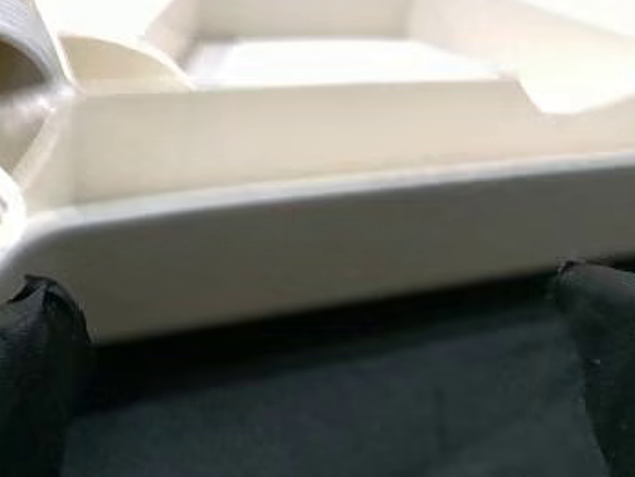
Operator: Has pixel (265, 358) got more than 10 cm of space between it and the camera?
a: Yes b: No
Robot: a
Operator: Has pixel (292, 424) got more than 6.9 cm of space between it and the camera?
a: Yes b: No
Robot: a
Operator: Has pixel (459, 452) got more than 20 cm of space between it and the camera?
a: Yes b: No
Robot: b
Operator: Has pixel (138, 452) got more than 7 cm of space between it and the camera?
a: No b: Yes
Robot: b
Operator: Has pixel (610, 389) got more than 6 cm of space between it and the camera?
a: No b: Yes
Robot: b
Operator: Has pixel (333, 463) got more than 30 cm of space between it and the camera?
a: Yes b: No
Robot: b
